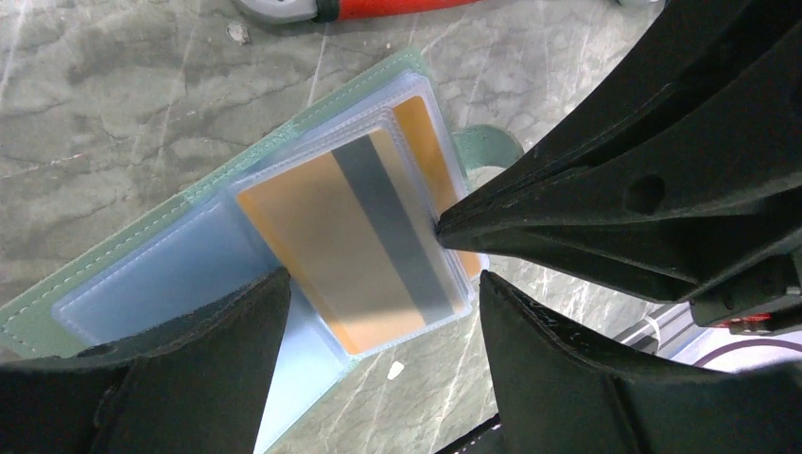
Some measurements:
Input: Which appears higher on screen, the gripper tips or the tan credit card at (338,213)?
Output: the tan credit card at (338,213)
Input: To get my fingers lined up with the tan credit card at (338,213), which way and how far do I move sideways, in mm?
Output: 15 millimeters left
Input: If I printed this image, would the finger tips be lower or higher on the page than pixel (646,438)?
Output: higher
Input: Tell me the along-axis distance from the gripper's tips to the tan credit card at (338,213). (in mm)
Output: around 11 millimeters
